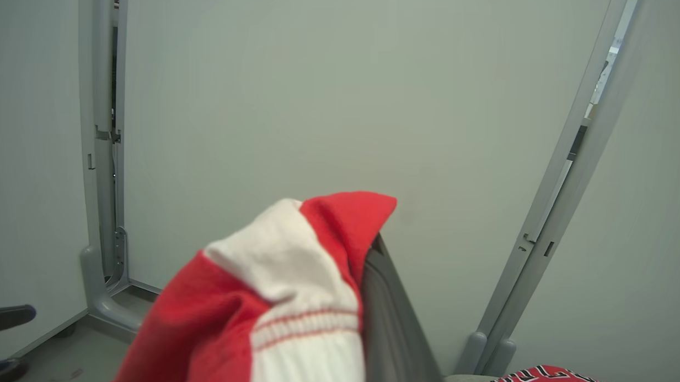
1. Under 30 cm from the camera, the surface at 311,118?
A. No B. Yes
A.
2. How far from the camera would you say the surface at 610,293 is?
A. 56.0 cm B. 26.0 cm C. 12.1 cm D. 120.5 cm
A.
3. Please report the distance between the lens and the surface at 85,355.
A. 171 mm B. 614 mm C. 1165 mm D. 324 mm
B.
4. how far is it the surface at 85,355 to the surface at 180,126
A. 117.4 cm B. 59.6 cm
B.
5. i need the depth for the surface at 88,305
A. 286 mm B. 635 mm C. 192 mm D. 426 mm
B.
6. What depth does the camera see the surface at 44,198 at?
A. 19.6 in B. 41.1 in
A.
